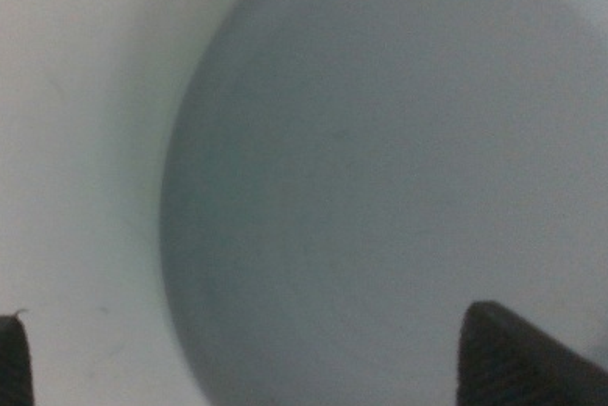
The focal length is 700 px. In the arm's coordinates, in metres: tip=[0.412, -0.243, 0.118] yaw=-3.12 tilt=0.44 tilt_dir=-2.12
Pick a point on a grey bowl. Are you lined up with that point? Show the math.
Grey bowl: pixel (423, 183)
Where the gripper would land: (162, 281)
Gap right in the picture ~ 0.084 m
Gap up in the picture ~ 0.025 m
Picture right, in the arm's axes = (cos(yaw), sin(yaw)) = (cos(-3.12), sin(-3.12)) = (-1.000, -0.022)
Picture up, in the arm's axes = (-sin(yaw), cos(yaw)) = (0.022, -1.000)
Move = gap right * picture right + gap up * picture up = 0.084 * (-1.000, -0.022) + 0.025 * (0.022, -1.000) = (-0.083, -0.027) m
New position = tip + move = (0.412, -0.243) + (-0.083, -0.027) = (0.329, -0.270) m
Distance to move = sqrt((-0.083)**2 + (-0.027)**2) = 0.087 m
Lined up (within 0.02 m)? 0.087 >= 0.02, so no
